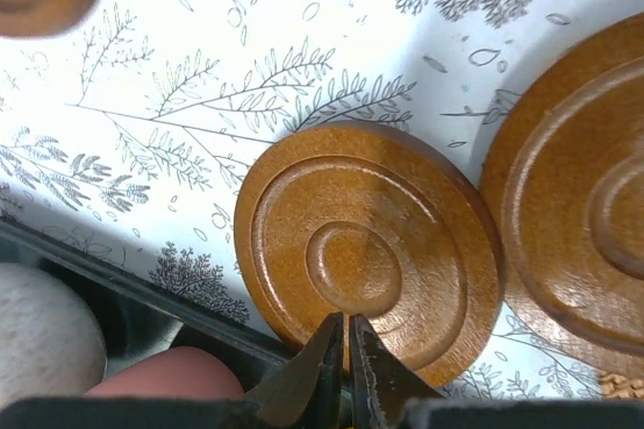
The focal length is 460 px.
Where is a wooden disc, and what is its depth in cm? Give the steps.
Position in the image: (358, 220)
Opposite edges: (236, 208), (499, 280)
Size in the image = sqrt((499 - 236)^2 + (280 - 208)^2) = 273 px
True size: about 9.7 cm
Distance from the camera = focal length * true size / size in the image = 460 * 9.7 / 273 = 16.3 cm
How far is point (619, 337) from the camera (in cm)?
14.6
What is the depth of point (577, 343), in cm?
15.2
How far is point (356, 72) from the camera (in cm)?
15.6
